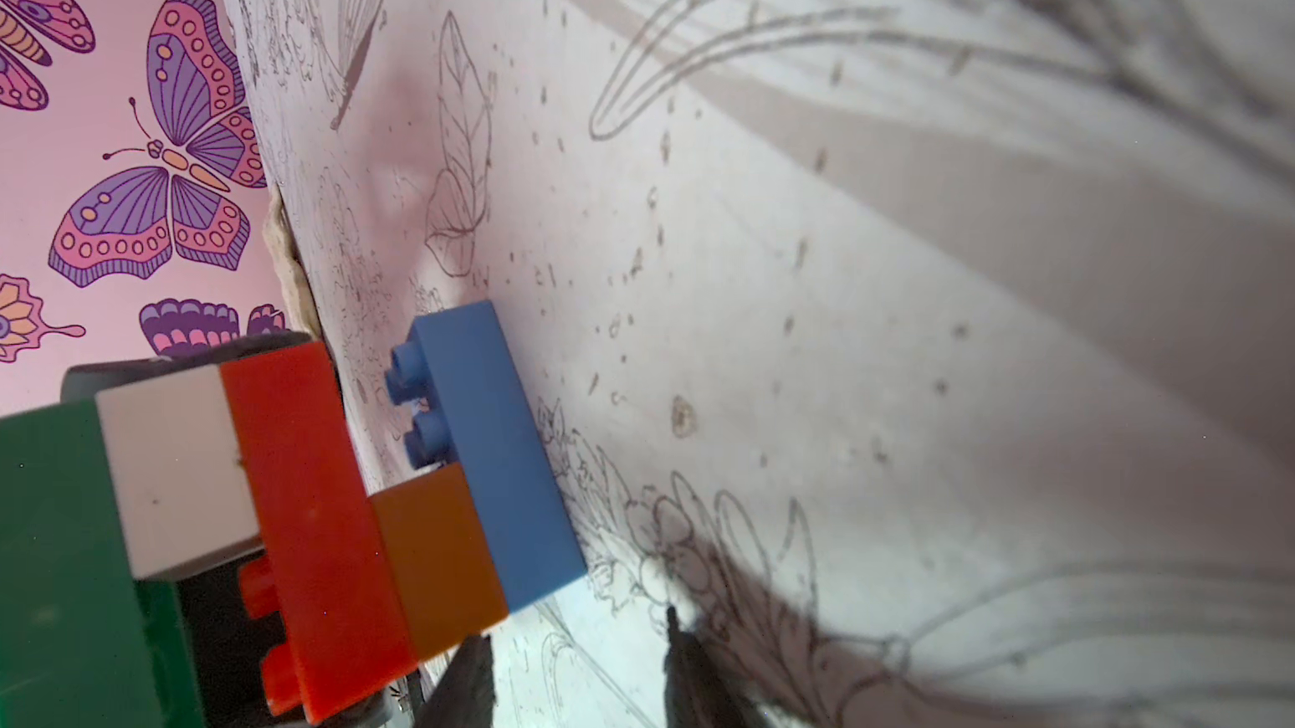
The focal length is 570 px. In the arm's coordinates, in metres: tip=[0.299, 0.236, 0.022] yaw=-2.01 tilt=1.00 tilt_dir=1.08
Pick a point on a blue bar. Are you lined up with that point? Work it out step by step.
Blue bar: at (490, 463)
Spot straight below the gripper: (657, 620)
Gap right in the picture ≈ -0.041 m
Gap up in the picture ≈ 0.014 m
Picture right, in the arm's axes = (cos(yaw), sin(yaw)) = (cos(-2.01), sin(-2.01)) = (-0.425, -0.905)
Picture up, in the arm's axes = (-sin(yaw), cos(yaw)) = (0.905, -0.425)
Move = gap right × picture right + gap up × picture up = -0.041 × (-0.425, -0.905) + 0.014 × (0.905, -0.425) = (0.030, 0.031) m
New position = tip + move = (0.299, 0.236) + (0.030, 0.031) = (0.329, 0.267) m
Length of the move = √(0.030² + 0.031²) = 0.043 m
Lined up (within 0.02 m)? 0.043 ≥ 0.02, so no
